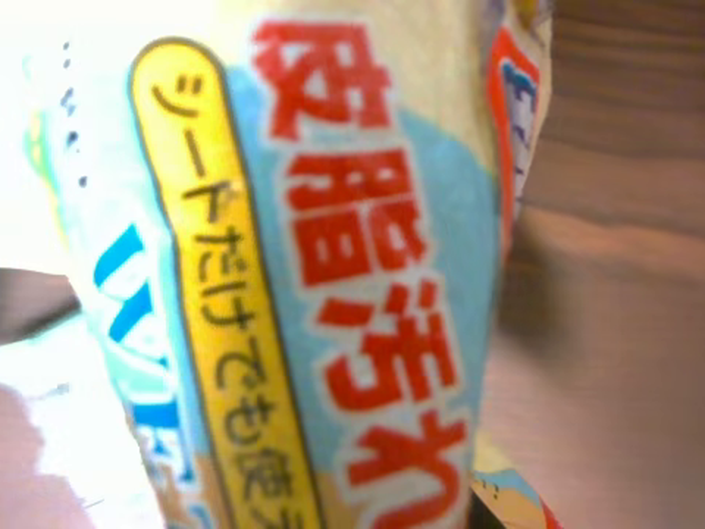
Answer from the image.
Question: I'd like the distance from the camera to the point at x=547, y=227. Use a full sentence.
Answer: The estimated depth of the point at x=547, y=227 from the camera is 18 centimetres.

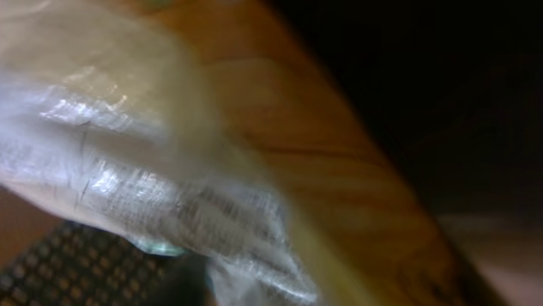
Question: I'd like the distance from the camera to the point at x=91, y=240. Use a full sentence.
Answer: The estimated depth of the point at x=91, y=240 from the camera is 57 centimetres.

